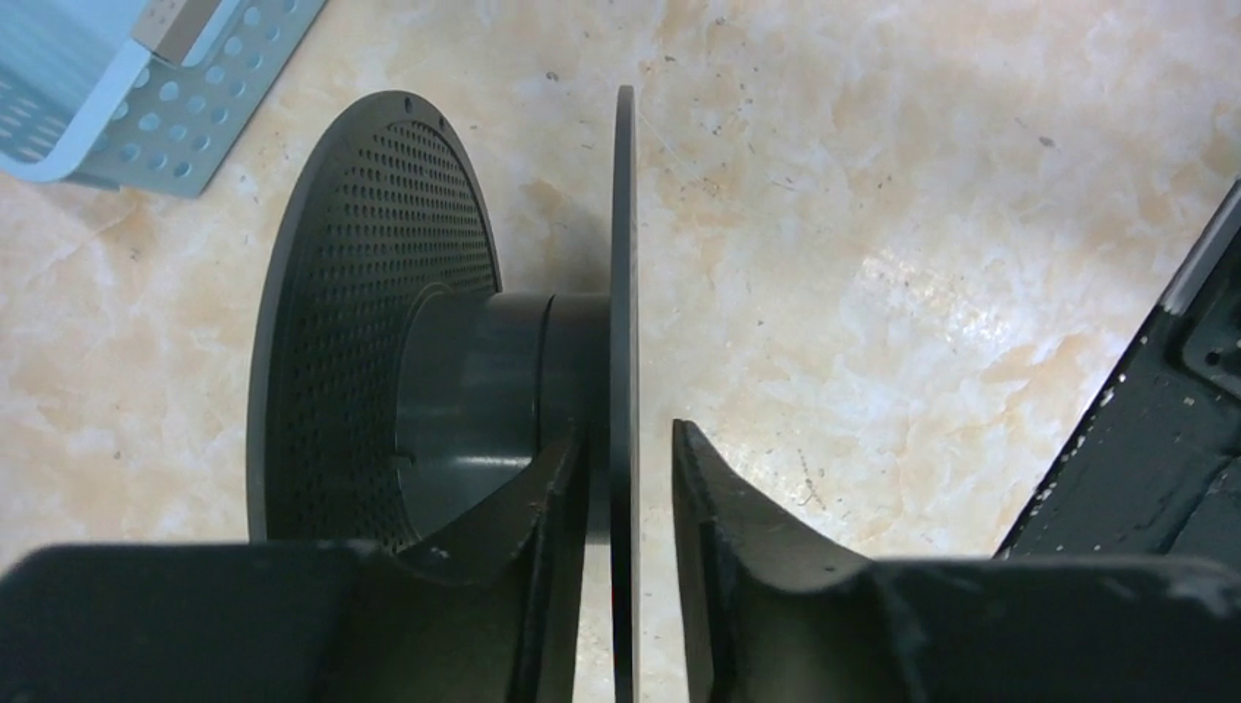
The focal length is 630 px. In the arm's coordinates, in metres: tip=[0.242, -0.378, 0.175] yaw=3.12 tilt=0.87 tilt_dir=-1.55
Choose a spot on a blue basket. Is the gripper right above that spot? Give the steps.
Blue basket: pixel (117, 117)
Going straight down, the gripper lands at: (630, 433)
Error right in the picture ≈ -0.188 m
Error up in the picture ≈ 0.103 m
Picture right, in the arm's axes = (cos(yaw), sin(yaw)) = (cos(3.12), sin(3.12)) = (-1.000, 0.022)
Picture up, in the arm's axes = (-sin(yaw), cos(yaw)) = (-0.022, -1.000)
Move = error right × picture right + error up × picture up = -0.188 × (-1.000, 0.022) + 0.103 × (-0.022, -1.000) = (0.186, -0.107) m
Target = tip + move = (0.242, -0.378) + (0.186, -0.107) = (0.428, -0.485) m
Distance to move = √(0.186² + (-0.107)²) = 0.215 m
Lined up (within 0.02 m)? 0.215 ≥ 0.02, so no
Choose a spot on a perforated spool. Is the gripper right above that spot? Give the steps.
Perforated spool: pixel (385, 227)
Going straight down, the gripper lands at: (630, 433)
Error right in the picture ≈ -0.063 m
Error up in the picture ≈ 0.051 m
Picture right, in the arm's axes = (cos(yaw), sin(yaw)) = (cos(3.12), sin(3.12)) = (-1.000, 0.022)
Picture up, in the arm's axes = (-sin(yaw), cos(yaw)) = (-0.022, -1.000)
Move = error right × picture right + error up × picture up = -0.063 × (-1.000, 0.022) + 0.051 × (-0.022, -1.000) = (0.062, -0.052) m
Target = tip + move = (0.242, -0.378) + (0.062, -0.052) = (0.304, -0.430) m
Distance to move = √(0.062² + (-0.052)²) = 0.081 m
Lined up (within 0.02 m)? 0.081 ≥ 0.02, so no
